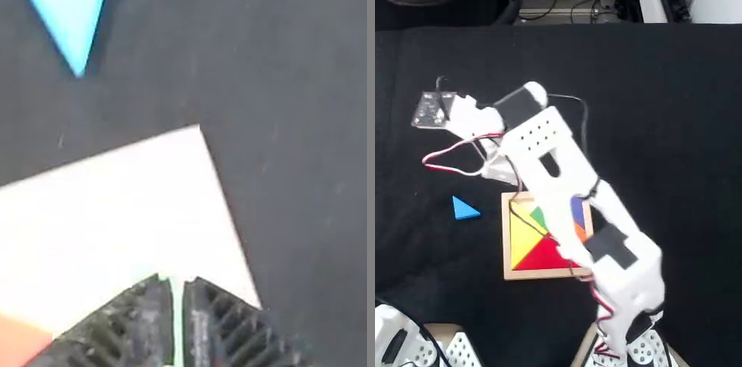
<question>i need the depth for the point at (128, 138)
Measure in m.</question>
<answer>0.224</answer>
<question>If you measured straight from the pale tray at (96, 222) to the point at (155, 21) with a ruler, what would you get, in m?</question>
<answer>0.072</answer>
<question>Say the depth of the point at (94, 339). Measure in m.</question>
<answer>0.109</answer>
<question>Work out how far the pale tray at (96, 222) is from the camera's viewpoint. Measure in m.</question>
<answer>0.230</answer>
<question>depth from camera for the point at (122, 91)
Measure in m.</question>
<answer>0.220</answer>
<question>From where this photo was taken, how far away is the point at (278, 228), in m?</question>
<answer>0.238</answer>
